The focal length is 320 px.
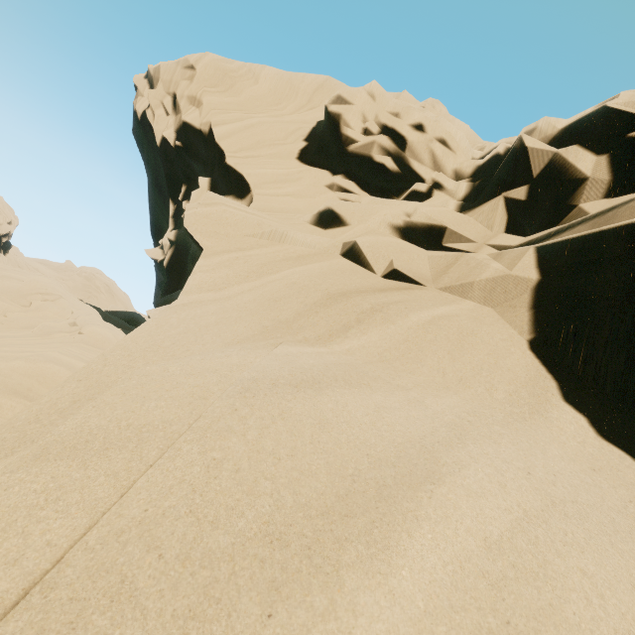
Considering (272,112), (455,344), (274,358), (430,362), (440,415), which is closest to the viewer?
(440,415)

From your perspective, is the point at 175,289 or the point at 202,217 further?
the point at 175,289

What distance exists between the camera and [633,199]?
2.70m

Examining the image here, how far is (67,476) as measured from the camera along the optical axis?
0.97 metres

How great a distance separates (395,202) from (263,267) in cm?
403

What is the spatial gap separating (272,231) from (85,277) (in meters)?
87.2

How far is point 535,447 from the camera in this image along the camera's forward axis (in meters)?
1.53

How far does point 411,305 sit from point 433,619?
2.43 meters

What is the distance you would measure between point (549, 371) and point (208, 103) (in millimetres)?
17635

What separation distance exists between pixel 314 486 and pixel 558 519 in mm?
914

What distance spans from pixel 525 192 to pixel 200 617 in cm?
623

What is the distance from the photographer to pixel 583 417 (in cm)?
184

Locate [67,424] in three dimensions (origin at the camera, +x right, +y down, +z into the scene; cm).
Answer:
(-92, 39, 117)

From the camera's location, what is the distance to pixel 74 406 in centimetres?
177

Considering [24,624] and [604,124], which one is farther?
[604,124]

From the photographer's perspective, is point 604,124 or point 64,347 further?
point 64,347

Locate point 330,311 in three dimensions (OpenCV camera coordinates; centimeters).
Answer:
(12, -6, 281)

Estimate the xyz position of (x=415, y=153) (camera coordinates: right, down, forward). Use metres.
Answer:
(2.66, -4.47, 8.64)

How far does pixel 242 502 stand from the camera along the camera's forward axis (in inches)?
36.2

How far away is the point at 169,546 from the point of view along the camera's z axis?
76 centimetres

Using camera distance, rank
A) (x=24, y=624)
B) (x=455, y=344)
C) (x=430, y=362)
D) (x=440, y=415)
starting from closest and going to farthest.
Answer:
1. (x=24, y=624)
2. (x=440, y=415)
3. (x=430, y=362)
4. (x=455, y=344)

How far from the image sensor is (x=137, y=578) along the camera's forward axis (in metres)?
0.70

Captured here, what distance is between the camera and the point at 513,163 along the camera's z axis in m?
5.29
